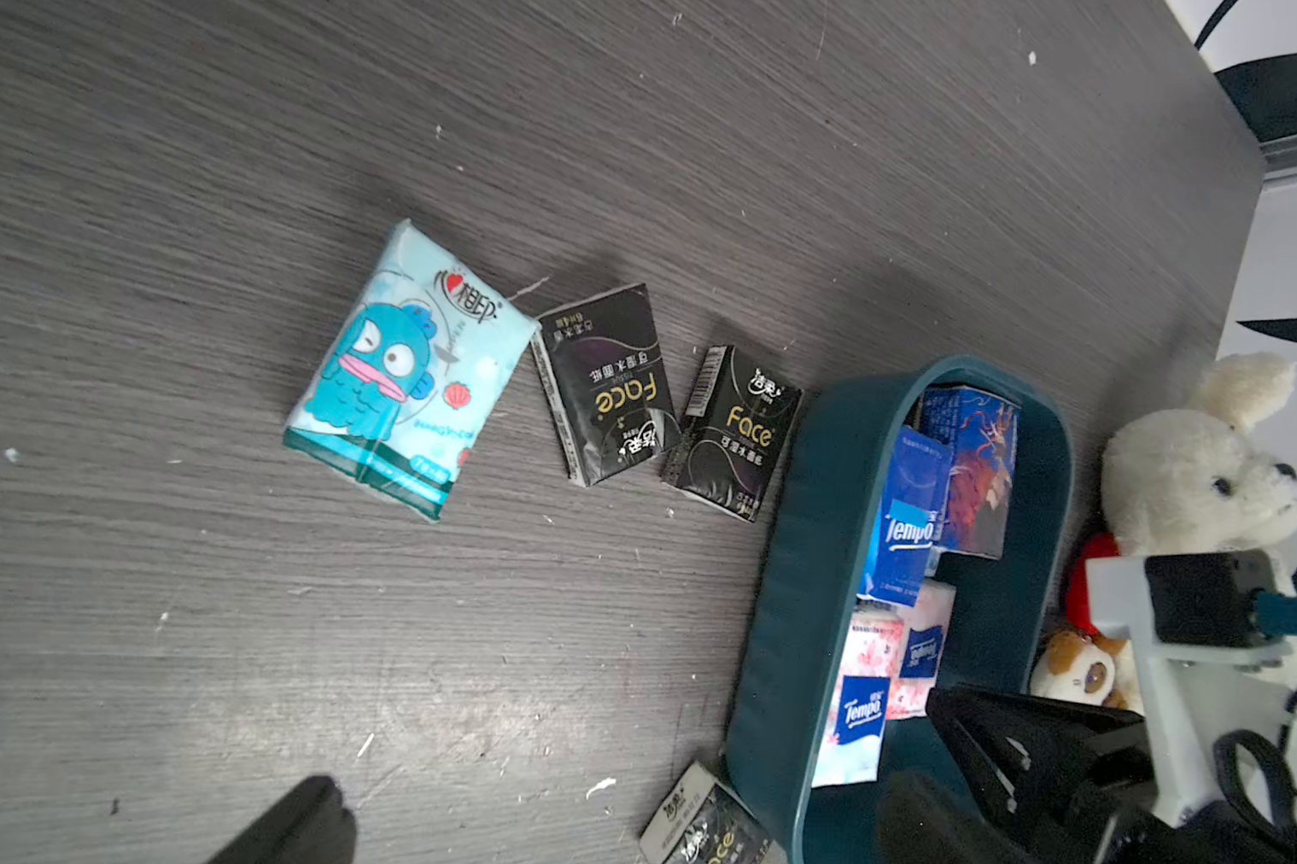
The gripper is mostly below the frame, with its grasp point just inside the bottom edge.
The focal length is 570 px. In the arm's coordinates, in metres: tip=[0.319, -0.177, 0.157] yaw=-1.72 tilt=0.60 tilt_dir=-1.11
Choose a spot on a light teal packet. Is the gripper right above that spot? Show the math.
Light teal packet: pixel (406, 375)
Going straight down, the gripper lands at: (420, 580)
Gap right in the image ≈ -0.008 m
Gap up in the image ≈ 0.072 m
Image right, in the arm's axes = (cos(yaw), sin(yaw)) = (cos(-1.72), sin(-1.72)) = (-0.149, -0.989)
Image up, in the arm's axes = (-sin(yaw), cos(yaw)) = (0.989, -0.149)
Move = gap right × image right + gap up × image up = -0.008 × (-0.149, -0.989) + 0.072 × (0.989, -0.149) = (0.072, -0.003) m
Goal = tip + move = (0.319, -0.177) + (0.072, -0.003) = (0.391, -0.180) m
Distance to move = √(0.072² + (-0.003)²) = 0.072 m
Lined up (within 0.02 m)? 0.072 ≥ 0.02, so no
